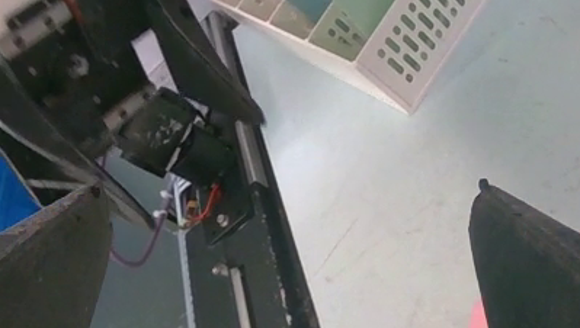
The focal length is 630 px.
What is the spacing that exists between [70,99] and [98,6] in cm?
5.6

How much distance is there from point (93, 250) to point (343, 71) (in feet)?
1.59

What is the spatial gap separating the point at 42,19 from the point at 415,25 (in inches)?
13.08

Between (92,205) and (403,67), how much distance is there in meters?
0.47

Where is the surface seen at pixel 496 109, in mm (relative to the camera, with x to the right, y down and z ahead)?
(172, -46, 520)

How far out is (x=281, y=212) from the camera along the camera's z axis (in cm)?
66.6

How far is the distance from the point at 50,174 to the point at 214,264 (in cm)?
36.5

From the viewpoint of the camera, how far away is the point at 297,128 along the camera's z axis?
0.70 m

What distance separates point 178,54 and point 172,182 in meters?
0.46

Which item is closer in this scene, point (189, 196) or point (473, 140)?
point (473, 140)

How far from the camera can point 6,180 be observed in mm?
1006

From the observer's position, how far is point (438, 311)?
48.1 cm

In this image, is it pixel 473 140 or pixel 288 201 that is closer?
pixel 473 140

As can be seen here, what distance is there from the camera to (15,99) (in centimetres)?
31.5

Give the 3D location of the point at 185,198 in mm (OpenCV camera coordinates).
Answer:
(-131, 42, 790)

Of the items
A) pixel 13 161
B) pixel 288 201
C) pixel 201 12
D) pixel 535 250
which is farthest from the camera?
pixel 201 12

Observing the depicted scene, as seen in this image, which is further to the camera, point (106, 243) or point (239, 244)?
point (239, 244)

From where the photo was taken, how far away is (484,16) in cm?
57.1

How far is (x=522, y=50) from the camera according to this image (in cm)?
52.6

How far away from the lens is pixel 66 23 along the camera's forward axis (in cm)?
35.0

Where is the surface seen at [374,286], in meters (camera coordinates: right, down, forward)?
(0.071, 0.102, 0.534)

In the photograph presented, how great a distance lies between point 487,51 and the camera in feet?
1.81

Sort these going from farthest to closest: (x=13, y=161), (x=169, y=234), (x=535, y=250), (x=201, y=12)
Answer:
(x=201, y=12) > (x=169, y=234) > (x=13, y=161) > (x=535, y=250)
